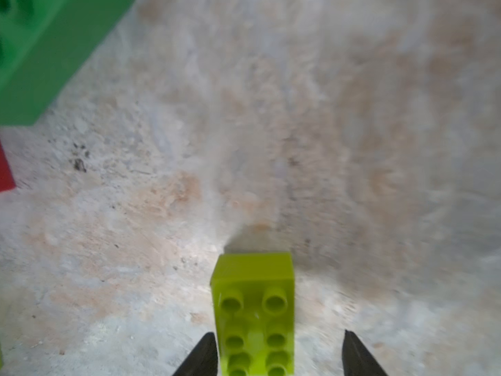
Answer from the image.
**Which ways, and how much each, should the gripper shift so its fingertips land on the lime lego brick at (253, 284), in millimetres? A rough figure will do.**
10 mm to the left, then 26 mm up, then 2 mm forward

